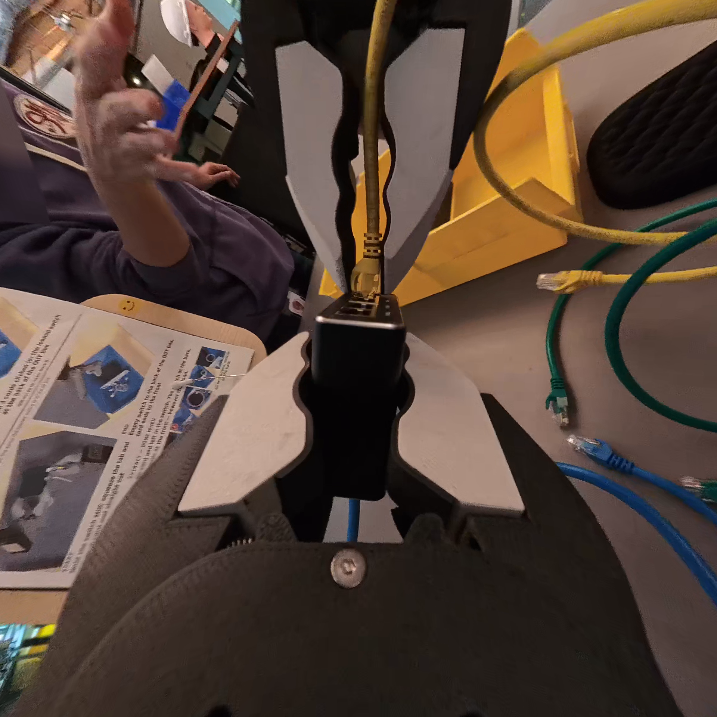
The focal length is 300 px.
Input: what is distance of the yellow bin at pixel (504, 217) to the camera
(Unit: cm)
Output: About 26.2 cm
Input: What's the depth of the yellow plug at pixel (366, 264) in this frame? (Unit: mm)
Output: About 136 mm
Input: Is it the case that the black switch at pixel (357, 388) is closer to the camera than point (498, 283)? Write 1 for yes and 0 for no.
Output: 1
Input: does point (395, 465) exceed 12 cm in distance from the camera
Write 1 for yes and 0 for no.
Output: 0
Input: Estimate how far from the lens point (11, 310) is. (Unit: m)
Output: About 0.344 m
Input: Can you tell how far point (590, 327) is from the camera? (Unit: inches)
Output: About 9.9 in
